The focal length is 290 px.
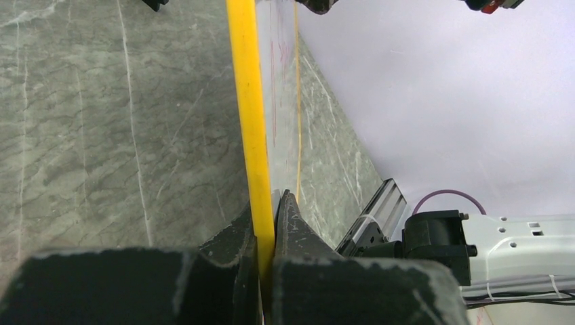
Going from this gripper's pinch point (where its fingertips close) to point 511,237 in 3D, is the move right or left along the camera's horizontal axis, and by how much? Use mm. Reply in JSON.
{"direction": "right", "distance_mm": 246}

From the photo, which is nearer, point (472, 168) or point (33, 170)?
point (33, 170)

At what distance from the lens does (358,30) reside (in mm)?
599

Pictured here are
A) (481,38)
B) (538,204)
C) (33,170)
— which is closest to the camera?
(33,170)

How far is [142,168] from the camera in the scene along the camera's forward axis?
25.5 cm

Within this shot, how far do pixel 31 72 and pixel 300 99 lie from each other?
36.0 centimetres

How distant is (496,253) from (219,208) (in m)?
0.293

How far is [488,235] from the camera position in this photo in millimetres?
318

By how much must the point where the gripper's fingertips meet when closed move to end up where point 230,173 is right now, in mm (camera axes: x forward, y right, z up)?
(177, -56, 7)

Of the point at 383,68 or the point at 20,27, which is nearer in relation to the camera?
the point at 20,27

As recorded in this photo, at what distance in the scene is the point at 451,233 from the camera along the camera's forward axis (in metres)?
0.337

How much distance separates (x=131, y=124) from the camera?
26.3 centimetres

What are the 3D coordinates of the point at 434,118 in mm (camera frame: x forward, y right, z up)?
(581, 294, 91)

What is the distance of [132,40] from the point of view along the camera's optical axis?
30.1 centimetres

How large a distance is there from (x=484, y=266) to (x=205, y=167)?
316mm

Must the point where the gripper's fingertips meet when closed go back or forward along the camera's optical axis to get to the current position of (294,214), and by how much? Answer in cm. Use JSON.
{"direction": "back", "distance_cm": 4.0}

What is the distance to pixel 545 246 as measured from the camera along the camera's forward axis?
0.960ft

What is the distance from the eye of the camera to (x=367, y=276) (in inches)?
1.28

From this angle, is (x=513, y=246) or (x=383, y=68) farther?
(x=383, y=68)

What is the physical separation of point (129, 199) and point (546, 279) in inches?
26.83

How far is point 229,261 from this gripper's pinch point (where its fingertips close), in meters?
0.082

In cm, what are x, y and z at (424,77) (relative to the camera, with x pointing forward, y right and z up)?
(56.7, 26.7, 16.9)

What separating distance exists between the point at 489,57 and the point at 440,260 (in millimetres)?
393

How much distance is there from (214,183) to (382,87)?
449 millimetres

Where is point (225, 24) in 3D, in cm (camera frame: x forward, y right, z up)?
(43.4, -9.2, 20.8)

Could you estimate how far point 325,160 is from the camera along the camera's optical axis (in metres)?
0.485

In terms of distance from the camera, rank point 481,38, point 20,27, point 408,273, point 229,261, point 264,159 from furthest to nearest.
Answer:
point 481,38 > point 20,27 > point 264,159 > point 229,261 > point 408,273
